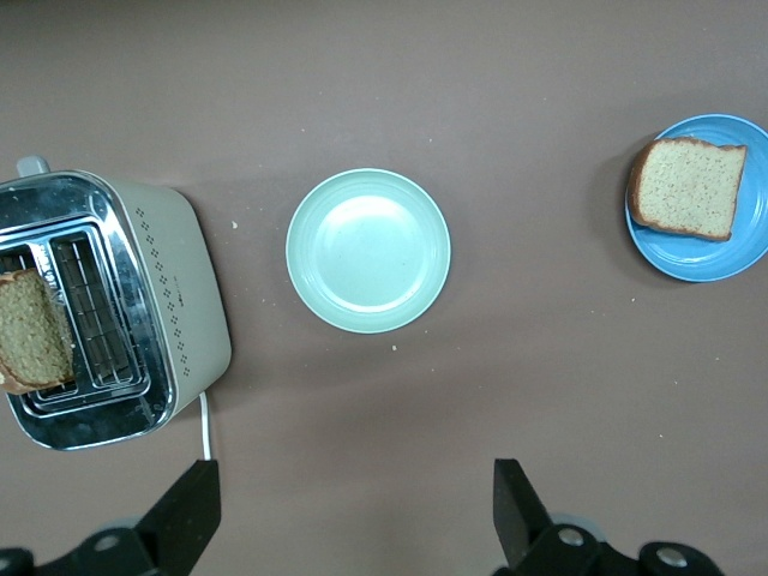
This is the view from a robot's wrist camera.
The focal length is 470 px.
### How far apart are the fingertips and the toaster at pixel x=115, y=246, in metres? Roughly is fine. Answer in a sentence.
From the fingertips, the distance to the toaster at pixel x=115, y=246 comes to 0.35 metres.

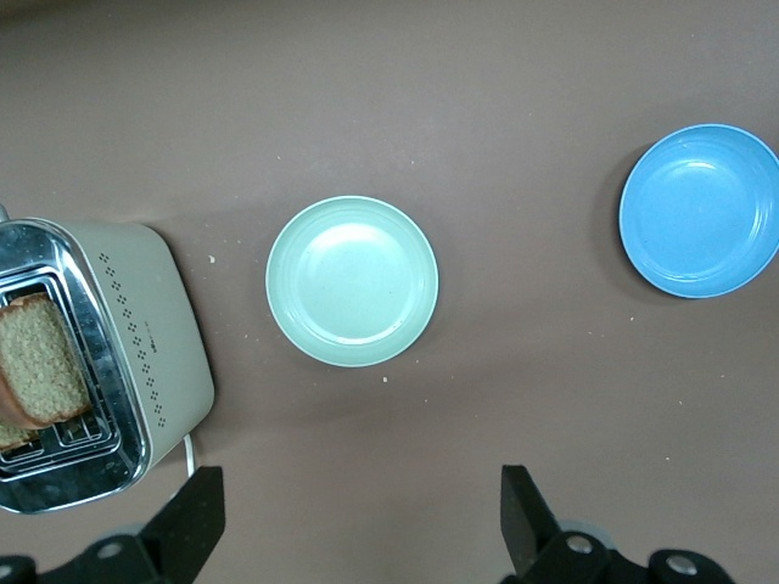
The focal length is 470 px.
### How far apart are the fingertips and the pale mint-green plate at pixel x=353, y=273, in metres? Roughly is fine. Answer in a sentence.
From the fingertips, the distance to the pale mint-green plate at pixel x=353, y=273 comes to 0.41 metres.

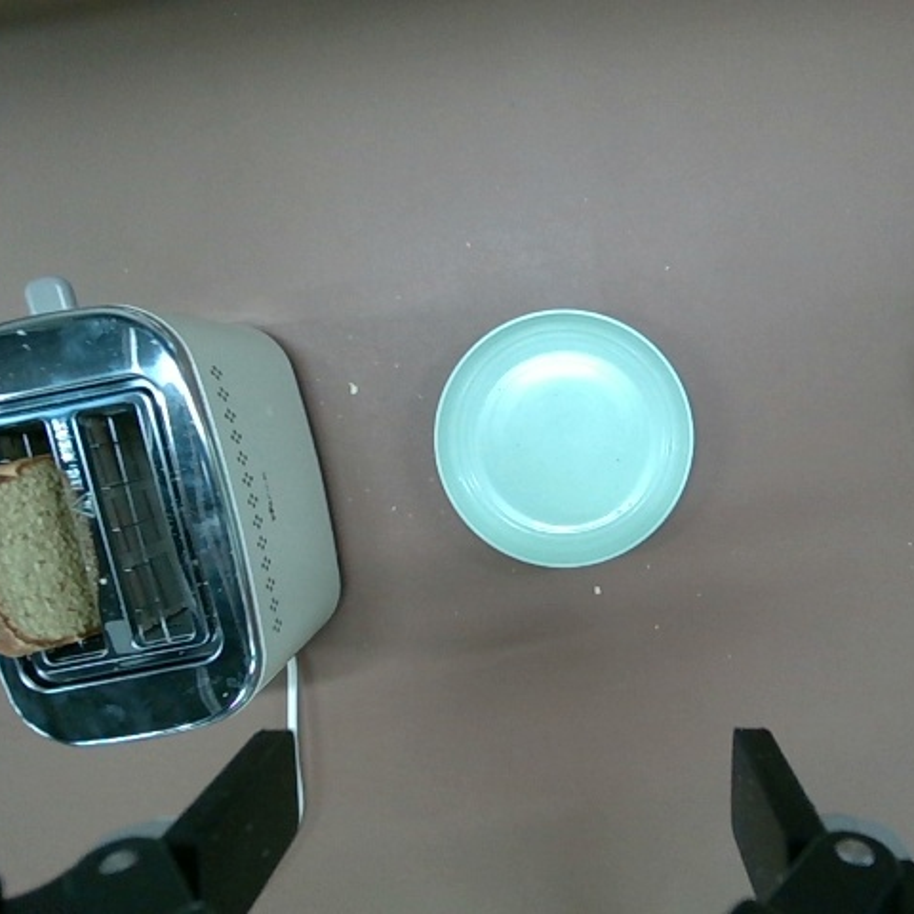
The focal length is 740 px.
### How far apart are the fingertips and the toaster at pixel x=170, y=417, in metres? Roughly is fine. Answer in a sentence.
From the fingertips, the distance to the toaster at pixel x=170, y=417 comes to 0.33 metres.

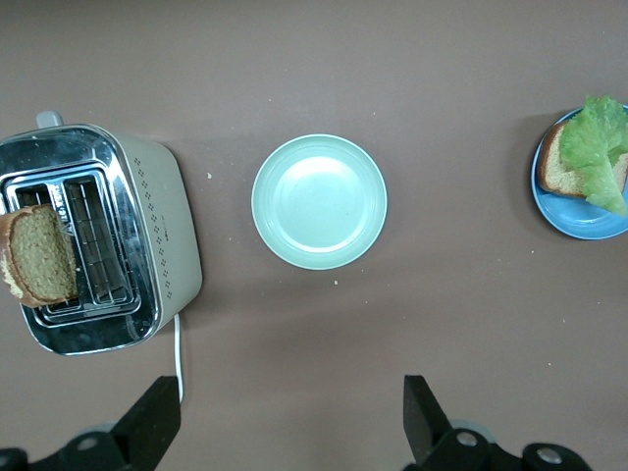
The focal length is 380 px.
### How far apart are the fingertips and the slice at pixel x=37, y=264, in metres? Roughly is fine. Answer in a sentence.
From the fingertips, the distance to the slice at pixel x=37, y=264 comes to 0.36 metres.

